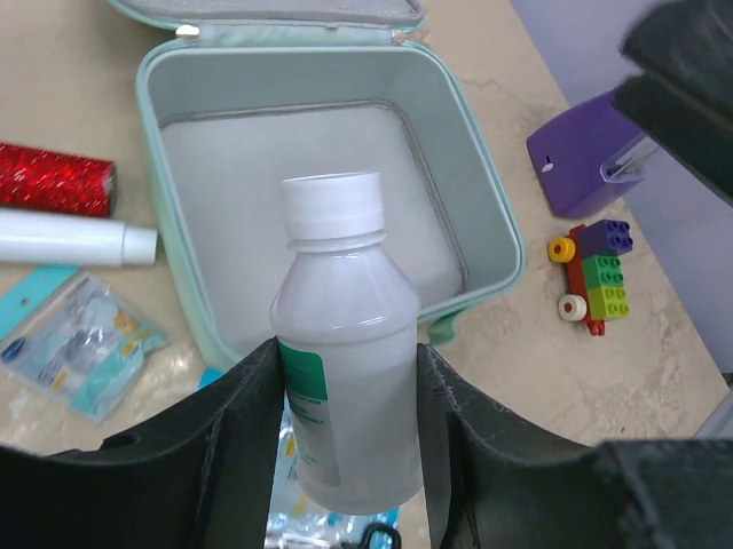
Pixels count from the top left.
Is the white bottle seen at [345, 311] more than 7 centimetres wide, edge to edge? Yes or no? No
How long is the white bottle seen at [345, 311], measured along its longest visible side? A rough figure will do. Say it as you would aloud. Ten centimetres
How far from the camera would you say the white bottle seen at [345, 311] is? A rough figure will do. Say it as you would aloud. Twelve centimetres
